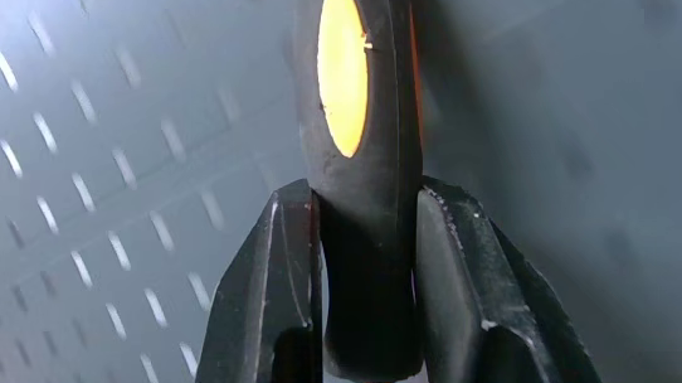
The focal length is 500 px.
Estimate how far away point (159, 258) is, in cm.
15.0
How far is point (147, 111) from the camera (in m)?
0.140
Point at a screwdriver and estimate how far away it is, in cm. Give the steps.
Pixel: (354, 35)
Opposite edges: (309, 175), (421, 169)
Span in pixels = √((421 − 309)² + (175 − 169)²) = 112 px
Physical span ≈ 2.0 cm
Distance from the camera = focal length × physical span / span in pixels = 500 × 2.0 / 112 = 8.9 cm
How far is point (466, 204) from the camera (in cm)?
8.1
